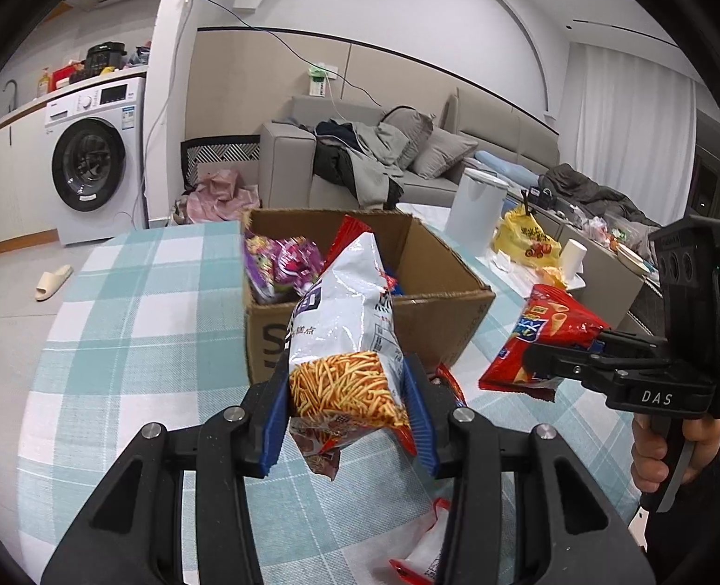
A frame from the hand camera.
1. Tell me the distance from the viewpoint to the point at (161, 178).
That's 1.330m.
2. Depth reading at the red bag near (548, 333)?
0.178m from the camera.
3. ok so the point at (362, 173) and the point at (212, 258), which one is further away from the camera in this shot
The point at (362, 173), by depth.
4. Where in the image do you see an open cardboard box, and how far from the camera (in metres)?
(450, 315), 0.274m
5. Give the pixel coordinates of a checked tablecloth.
(124, 366)
